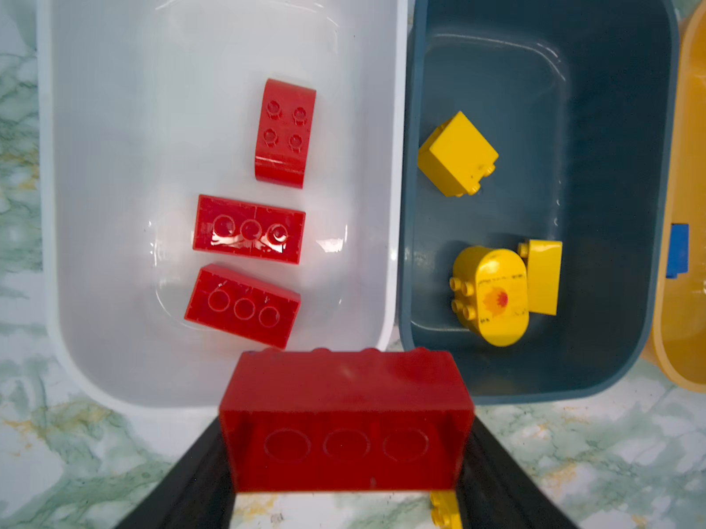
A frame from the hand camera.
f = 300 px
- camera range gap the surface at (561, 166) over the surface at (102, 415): 0.033 m
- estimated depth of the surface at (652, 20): 0.174 m
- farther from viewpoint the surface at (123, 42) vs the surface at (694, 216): the surface at (694, 216)
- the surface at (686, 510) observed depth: 0.310 m
